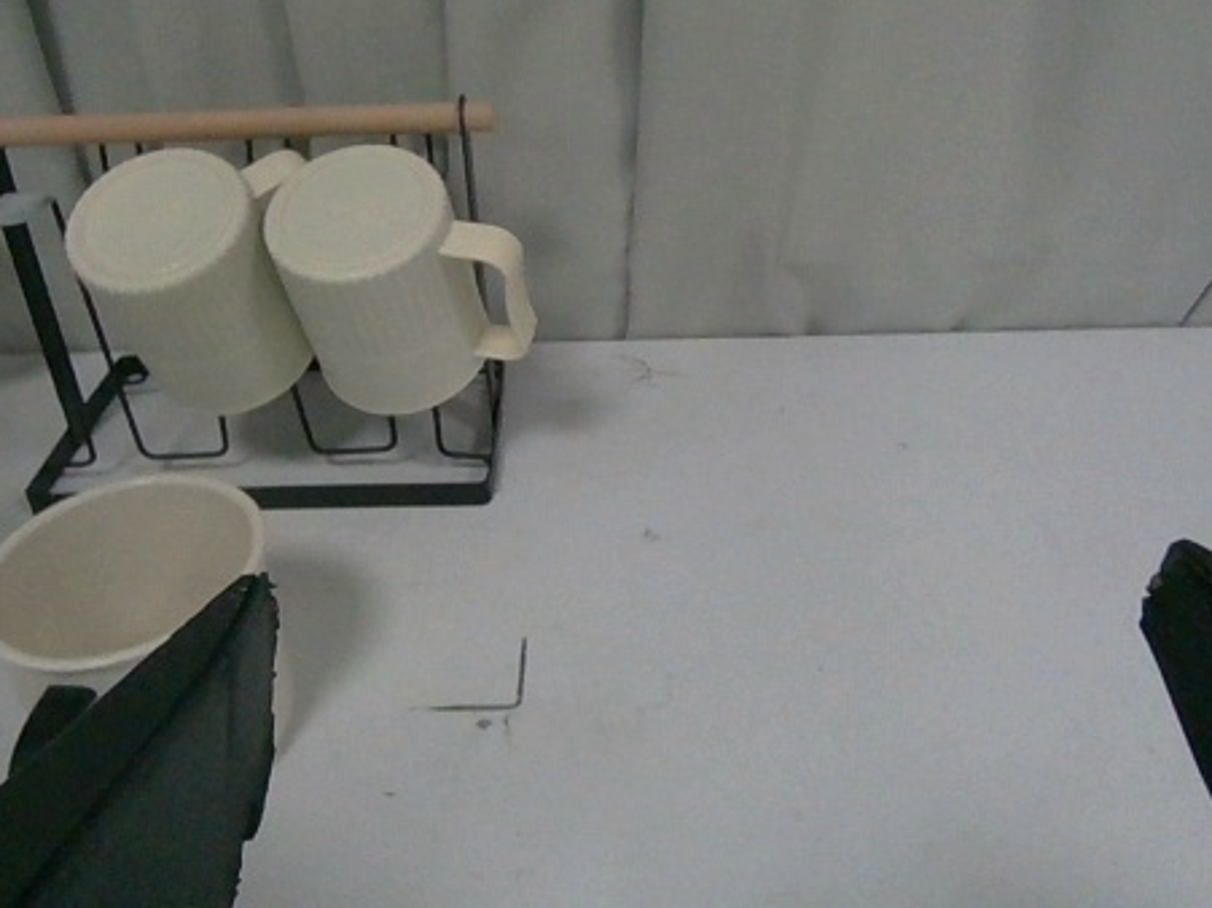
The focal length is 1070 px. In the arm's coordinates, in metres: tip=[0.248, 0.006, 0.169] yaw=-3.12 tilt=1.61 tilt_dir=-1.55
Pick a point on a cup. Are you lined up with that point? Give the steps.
Cup: at (124, 584)
Going straight down, the gripper lands: below the picture
Gap right in the picture ≈ -0.194 m
Gap up in the picture ≈ 0.248 m
Picture right, in the arm's axes = (cos(yaw), sin(yaw)) = (cos(-3.12), sin(-3.12)) = (-1.000, -0.022)
Picture up, in the arm's axes = (-sin(yaw), cos(yaw)) = (0.022, -1.000)
Move = gap right × picture right + gap up × picture up = -0.194 × (-1.000, -0.022) + 0.248 × (0.022, -1.000) = (0.199, -0.244) m
New position = tip + move = (0.248, 0.006) + (0.199, -0.244) = (0.447, -0.238) m
Length of the move = √(0.199² + (-0.244)²) = 0.315 m
Lined up (within 0.02 m)? 0.315 ≥ 0.02, so no
